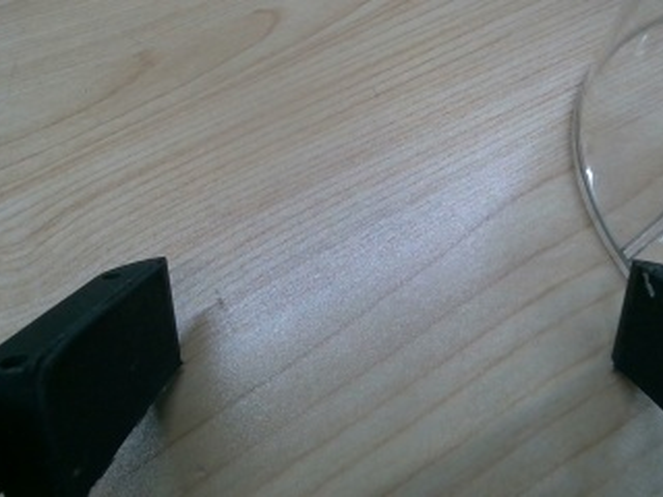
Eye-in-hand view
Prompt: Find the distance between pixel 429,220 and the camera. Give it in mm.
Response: 110 mm.

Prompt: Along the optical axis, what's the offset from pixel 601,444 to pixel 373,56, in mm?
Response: 50 mm.

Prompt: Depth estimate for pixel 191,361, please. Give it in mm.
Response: 97 mm.

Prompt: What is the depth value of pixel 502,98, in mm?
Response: 127 mm.

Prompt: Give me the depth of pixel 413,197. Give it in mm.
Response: 113 mm.

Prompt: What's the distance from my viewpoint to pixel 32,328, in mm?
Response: 63 mm.

